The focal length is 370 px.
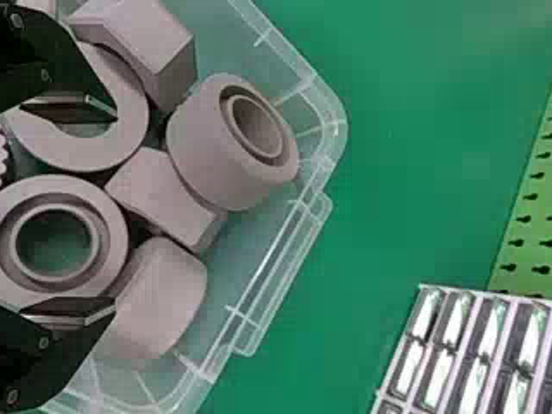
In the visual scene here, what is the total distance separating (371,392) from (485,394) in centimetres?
14.5

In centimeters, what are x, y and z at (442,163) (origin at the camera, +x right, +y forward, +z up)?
(26.6, 59.3, 7.0)

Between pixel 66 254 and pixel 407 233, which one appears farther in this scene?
pixel 407 233

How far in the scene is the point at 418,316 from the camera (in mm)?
499

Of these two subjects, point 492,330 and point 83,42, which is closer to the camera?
point 83,42

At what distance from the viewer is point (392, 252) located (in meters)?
0.524

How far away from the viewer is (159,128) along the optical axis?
13.82 inches

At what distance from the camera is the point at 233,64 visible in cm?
31.3

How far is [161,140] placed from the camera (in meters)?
0.348

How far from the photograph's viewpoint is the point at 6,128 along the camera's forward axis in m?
0.290

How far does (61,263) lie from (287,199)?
0.658 ft

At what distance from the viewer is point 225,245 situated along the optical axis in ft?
1.051

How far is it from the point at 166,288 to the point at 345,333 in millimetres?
288

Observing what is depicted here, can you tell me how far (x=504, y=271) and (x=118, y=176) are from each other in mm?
624

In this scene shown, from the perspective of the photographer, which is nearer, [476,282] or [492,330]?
[492,330]

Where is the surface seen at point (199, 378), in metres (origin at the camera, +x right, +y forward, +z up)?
(-0.049, 0.234, -0.109)

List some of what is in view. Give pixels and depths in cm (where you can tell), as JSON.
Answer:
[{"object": "neighboring plain ring", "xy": [130, 121]}, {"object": "short cylinder", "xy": [169, 299], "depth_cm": 26.3}]

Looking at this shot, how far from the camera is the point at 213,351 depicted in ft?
0.790
